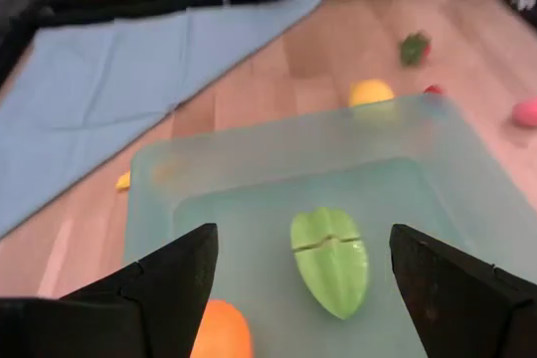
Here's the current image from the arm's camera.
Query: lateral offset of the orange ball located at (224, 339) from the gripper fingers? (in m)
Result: It's 0.040 m left.
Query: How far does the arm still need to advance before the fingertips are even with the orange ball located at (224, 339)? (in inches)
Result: Close to 1.7 in.
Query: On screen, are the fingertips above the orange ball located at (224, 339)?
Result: Yes.
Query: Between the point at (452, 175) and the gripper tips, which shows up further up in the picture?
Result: The point at (452, 175) is further up in the picture.
